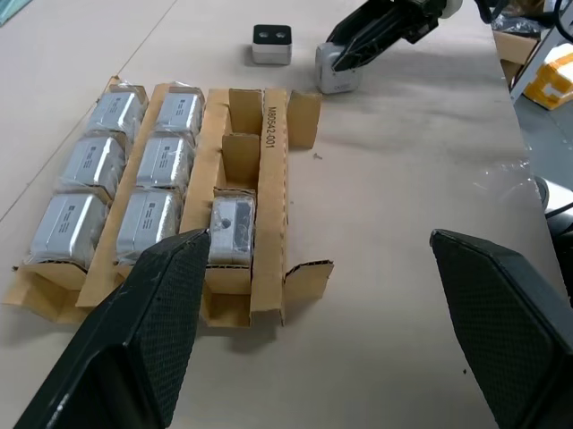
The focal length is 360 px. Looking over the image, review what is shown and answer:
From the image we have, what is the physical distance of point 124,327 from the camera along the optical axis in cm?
5.8

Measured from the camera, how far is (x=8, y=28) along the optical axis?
0.38m

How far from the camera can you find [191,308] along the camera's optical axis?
8.6 cm

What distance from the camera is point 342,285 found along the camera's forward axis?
21.6 cm

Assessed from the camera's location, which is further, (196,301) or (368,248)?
(368,248)

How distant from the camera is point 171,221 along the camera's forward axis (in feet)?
0.64

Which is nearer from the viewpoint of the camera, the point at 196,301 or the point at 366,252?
the point at 196,301

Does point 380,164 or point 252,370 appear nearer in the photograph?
point 252,370

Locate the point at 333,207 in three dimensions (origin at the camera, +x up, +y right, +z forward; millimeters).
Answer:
(5, 31, 252)

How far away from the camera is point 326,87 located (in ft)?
1.06

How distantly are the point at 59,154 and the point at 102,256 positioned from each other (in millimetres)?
132

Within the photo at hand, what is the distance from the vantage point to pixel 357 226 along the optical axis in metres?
0.24

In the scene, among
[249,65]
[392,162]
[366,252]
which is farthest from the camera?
[249,65]

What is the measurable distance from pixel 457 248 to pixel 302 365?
12.9 centimetres

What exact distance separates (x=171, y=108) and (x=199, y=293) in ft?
0.61

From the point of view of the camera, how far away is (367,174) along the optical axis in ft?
0.89

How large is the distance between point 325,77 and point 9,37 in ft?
1.09

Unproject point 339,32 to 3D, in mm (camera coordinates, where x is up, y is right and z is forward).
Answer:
(162, 44, 312)

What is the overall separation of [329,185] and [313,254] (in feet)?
0.20

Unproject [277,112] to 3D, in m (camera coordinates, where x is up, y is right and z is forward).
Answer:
(0.073, -0.009, 0.251)

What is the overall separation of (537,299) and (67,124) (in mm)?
335

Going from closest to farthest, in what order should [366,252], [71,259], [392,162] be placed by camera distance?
[71,259] → [366,252] → [392,162]

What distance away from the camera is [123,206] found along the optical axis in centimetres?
20.7
